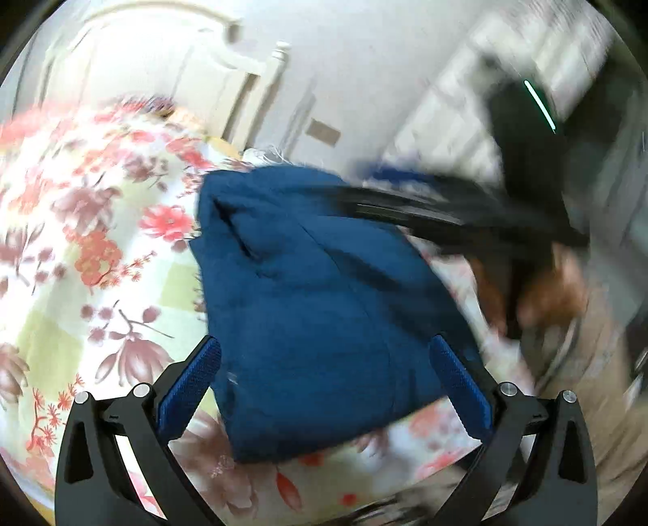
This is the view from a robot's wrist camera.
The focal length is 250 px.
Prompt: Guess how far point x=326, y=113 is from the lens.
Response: Estimated at 43.7 inches.

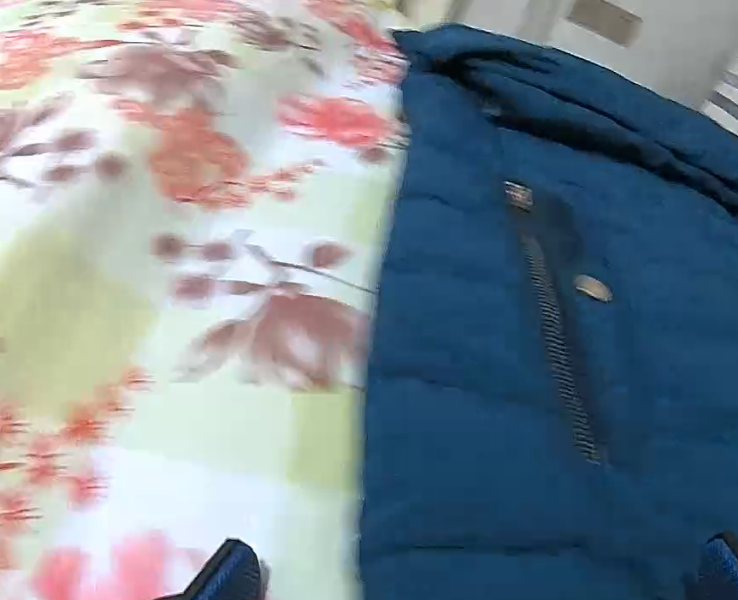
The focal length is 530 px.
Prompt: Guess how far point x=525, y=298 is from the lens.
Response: Estimated at 7.0 inches.

